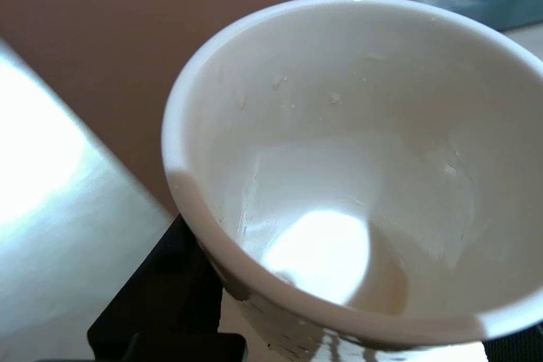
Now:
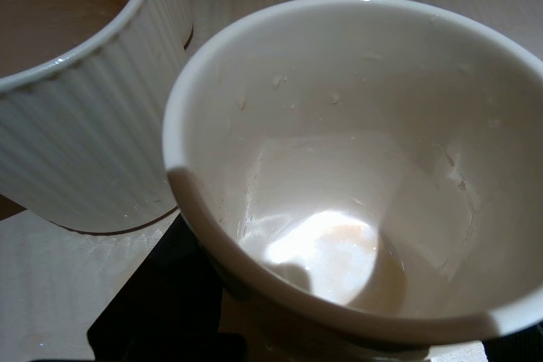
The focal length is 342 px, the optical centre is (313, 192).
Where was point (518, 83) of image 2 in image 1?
on the gripper
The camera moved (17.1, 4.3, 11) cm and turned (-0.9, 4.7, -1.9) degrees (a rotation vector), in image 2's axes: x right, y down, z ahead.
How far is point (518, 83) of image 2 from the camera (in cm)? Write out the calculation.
In image 1: it moves with the camera, so can't triangulate
Depth ≈ 10.1 cm
